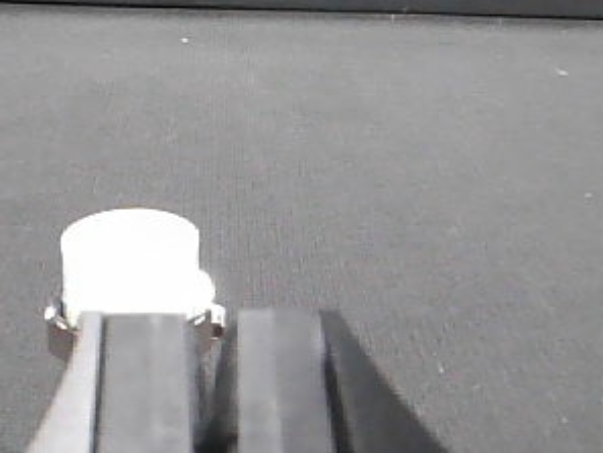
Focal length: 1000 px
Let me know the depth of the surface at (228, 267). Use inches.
Close to 19.6 inches.
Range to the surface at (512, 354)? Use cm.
About 44.2 centimetres from the camera.
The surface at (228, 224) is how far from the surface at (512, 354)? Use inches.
I get 6.7 inches.
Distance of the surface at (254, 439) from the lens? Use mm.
Looks like 92 millimetres.
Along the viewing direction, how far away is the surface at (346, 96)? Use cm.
About 74.3 centimetres.
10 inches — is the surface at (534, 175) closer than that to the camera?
No
